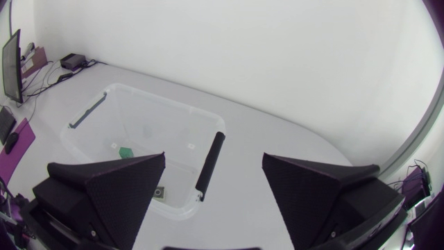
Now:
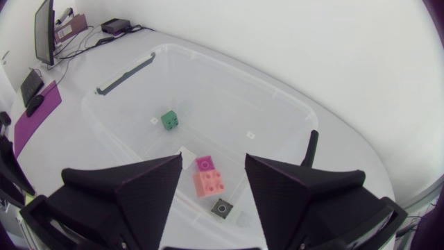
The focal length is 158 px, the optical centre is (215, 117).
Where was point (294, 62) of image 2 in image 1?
[226, 77]
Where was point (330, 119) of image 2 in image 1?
[268, 119]
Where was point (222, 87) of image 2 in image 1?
[156, 112]
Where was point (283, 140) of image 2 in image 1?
[208, 144]
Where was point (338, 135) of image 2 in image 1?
[278, 132]
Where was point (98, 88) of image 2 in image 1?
[70, 123]
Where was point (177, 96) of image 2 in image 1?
[127, 123]
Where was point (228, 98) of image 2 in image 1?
[162, 119]
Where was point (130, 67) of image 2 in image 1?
[90, 106]
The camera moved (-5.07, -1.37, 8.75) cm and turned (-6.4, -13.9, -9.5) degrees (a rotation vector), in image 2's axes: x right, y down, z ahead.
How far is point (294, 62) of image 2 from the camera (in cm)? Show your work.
Same point in image 1: (226, 77)
Lens distortion: too large to triangulate
Depth ≈ 45.0 cm
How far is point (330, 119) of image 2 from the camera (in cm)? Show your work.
Same point in image 1: (268, 119)
Lens distortion: too large to triangulate
Depth ≈ 43.2 cm
